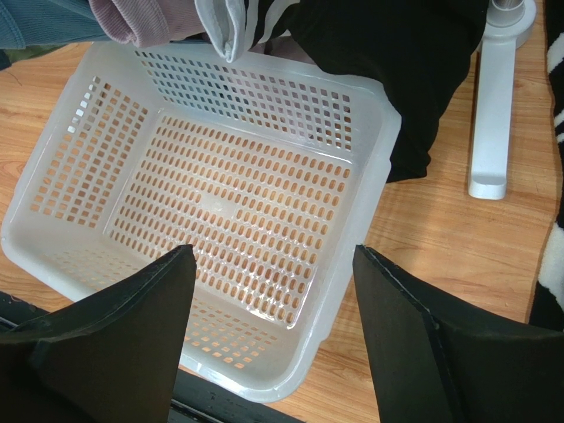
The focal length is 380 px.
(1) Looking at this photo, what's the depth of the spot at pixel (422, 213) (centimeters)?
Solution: 37.2 centimeters
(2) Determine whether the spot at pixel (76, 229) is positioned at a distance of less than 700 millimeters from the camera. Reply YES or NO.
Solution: YES
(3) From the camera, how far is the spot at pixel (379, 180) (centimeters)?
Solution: 28.5 centimeters
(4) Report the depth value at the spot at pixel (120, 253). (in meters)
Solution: 0.454 meters
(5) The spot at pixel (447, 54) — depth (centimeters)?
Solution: 27.8 centimeters
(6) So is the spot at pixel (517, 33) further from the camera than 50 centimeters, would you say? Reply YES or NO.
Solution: NO
